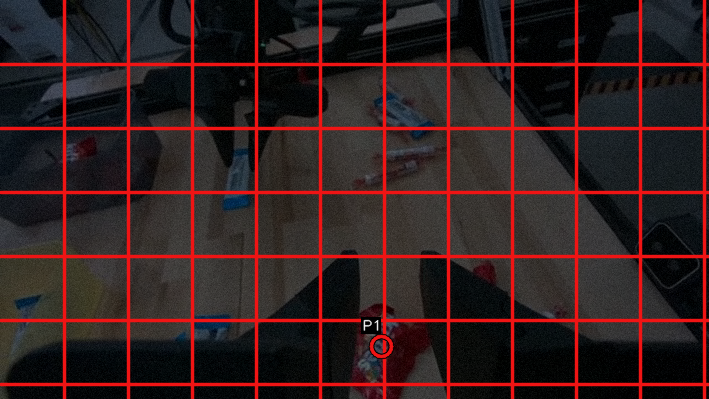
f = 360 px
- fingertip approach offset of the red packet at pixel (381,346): 133 mm
